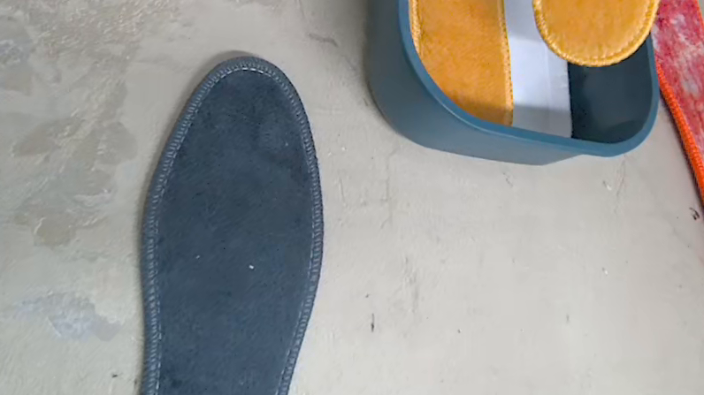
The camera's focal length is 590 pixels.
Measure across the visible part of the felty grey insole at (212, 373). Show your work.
True span ~ 6.1 cm
Edges: (145, 366), (289, 382)
Apparent span = sqrt((289 - 145)**2 + (382 - 366)**2) = 145 px
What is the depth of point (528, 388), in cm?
31.5
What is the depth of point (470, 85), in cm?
33.3
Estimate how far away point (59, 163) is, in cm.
25.6
